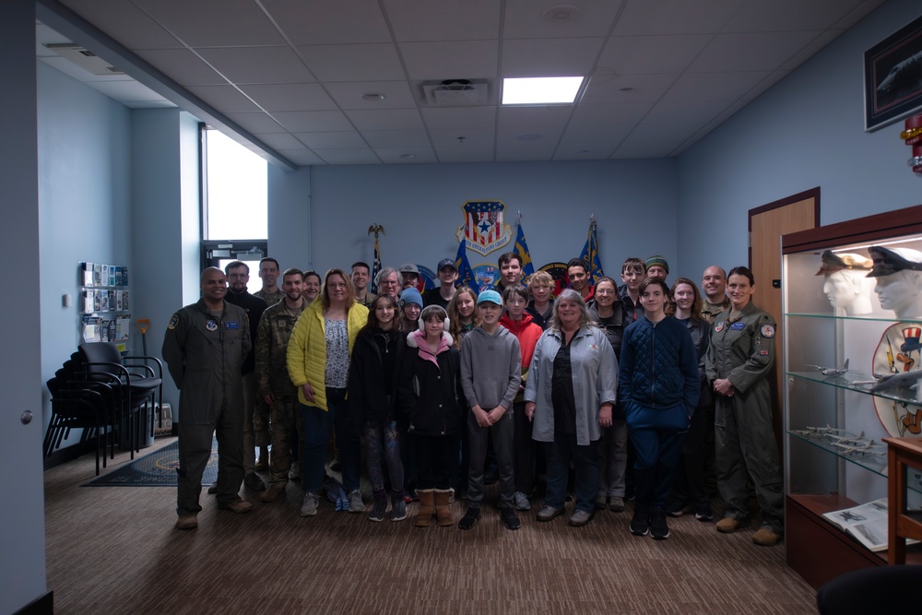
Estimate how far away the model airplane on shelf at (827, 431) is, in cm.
280.1
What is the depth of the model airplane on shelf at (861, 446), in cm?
254.1
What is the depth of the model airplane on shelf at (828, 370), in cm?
272.1
